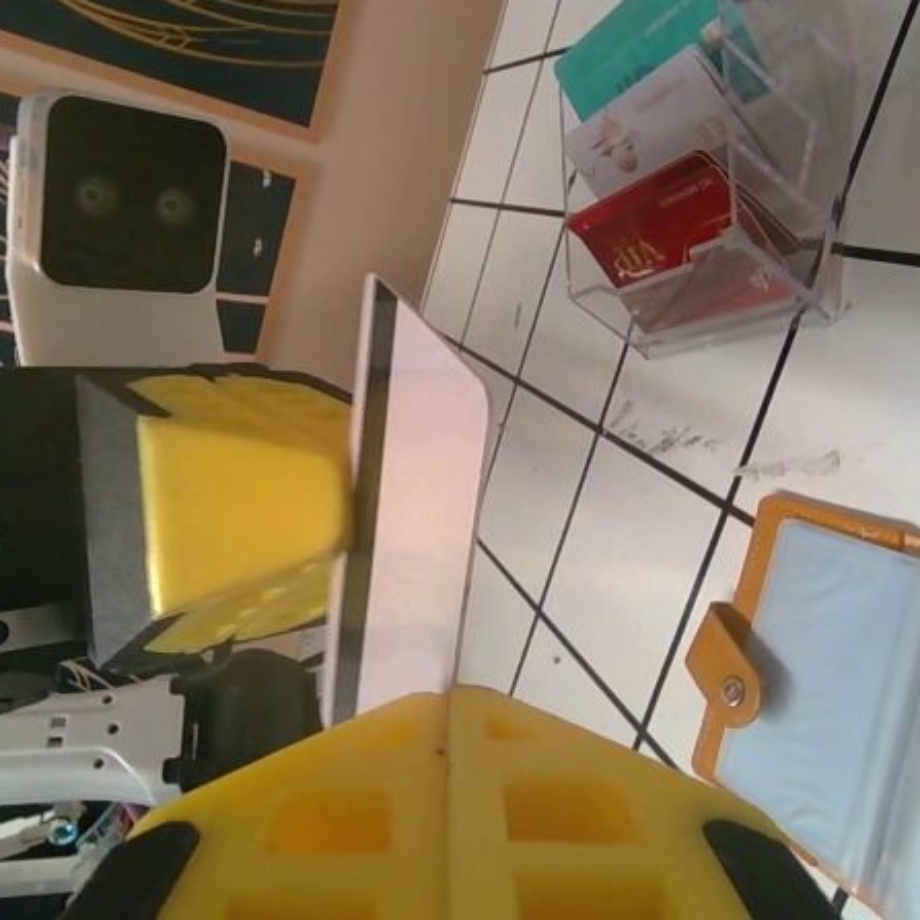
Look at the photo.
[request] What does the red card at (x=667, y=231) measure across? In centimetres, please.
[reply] 3.5 cm.
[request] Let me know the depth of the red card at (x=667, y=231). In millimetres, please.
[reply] 304 mm.
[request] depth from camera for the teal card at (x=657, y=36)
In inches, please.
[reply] 11.8 in.
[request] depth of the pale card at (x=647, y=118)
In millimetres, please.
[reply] 305 mm.
